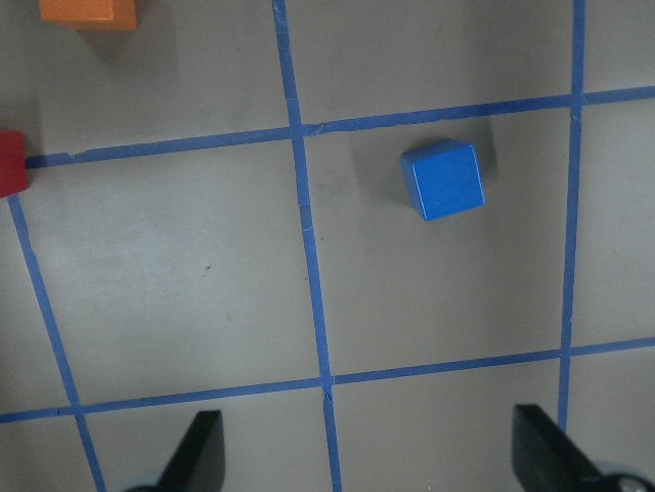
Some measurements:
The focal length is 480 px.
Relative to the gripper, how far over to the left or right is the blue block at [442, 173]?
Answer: Right 74 mm
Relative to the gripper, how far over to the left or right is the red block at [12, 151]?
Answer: Left 265 mm
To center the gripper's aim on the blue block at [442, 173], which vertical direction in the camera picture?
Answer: Up
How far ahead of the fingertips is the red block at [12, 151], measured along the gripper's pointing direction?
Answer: 230 mm
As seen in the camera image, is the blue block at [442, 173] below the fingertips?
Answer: No
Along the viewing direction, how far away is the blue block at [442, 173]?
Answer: 363 mm
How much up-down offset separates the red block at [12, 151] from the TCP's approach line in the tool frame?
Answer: Up 108 mm
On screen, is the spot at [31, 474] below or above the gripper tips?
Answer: Below
